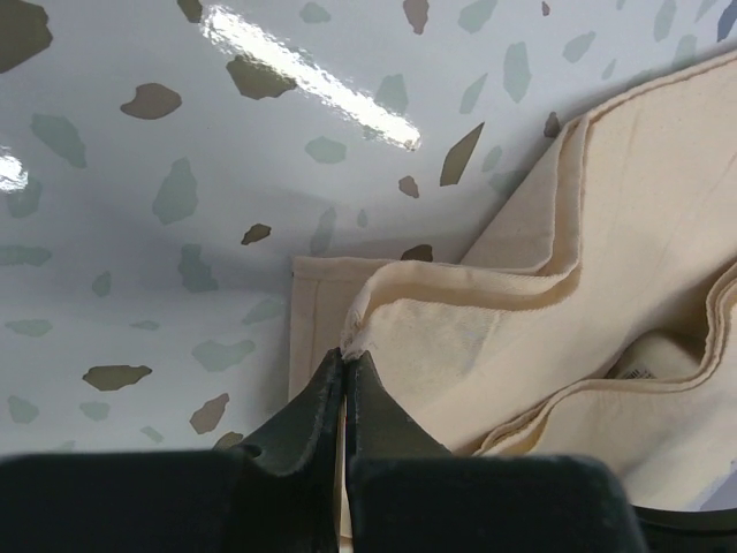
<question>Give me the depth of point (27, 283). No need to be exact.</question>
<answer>5 inches</answer>
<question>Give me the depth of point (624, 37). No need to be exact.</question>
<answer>7 inches</answer>
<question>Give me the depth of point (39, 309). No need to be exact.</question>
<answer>5 inches</answer>
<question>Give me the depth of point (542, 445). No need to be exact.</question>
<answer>11 inches</answer>
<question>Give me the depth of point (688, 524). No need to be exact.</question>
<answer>10 inches</answer>
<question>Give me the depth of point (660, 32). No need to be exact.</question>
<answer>7 inches</answer>
